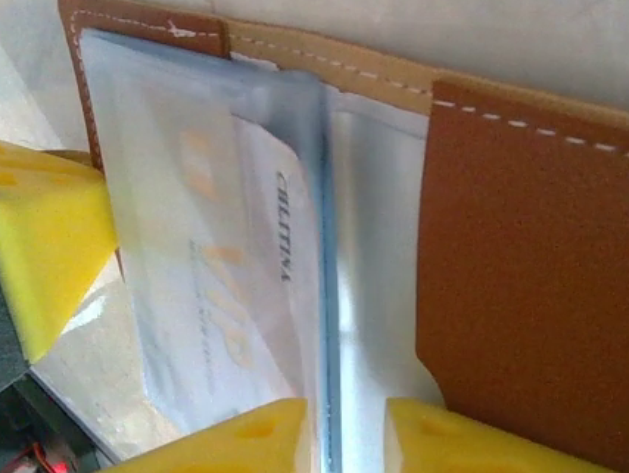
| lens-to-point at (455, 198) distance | 72 mm |
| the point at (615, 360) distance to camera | 66 mm |
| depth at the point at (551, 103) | 60 mm |
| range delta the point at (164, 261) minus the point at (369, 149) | 45 mm |
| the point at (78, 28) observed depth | 130 mm |
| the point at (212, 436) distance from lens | 77 mm |
